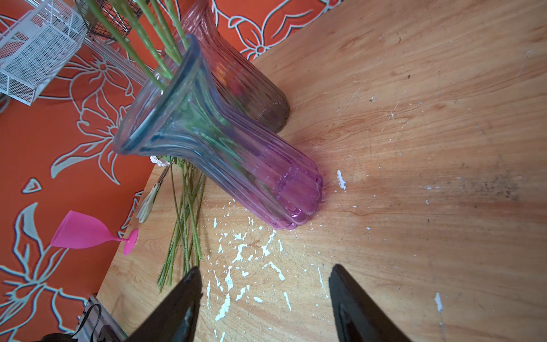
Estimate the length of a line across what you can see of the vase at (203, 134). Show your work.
Actual size ≈ 22.2 cm
Endpoints: (145, 85), (306, 221)
Size in the image = √((306 − 145)² + (221 − 85)²) = 211 px
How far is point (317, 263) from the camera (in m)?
0.232
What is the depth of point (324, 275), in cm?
22.2
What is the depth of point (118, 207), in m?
0.694
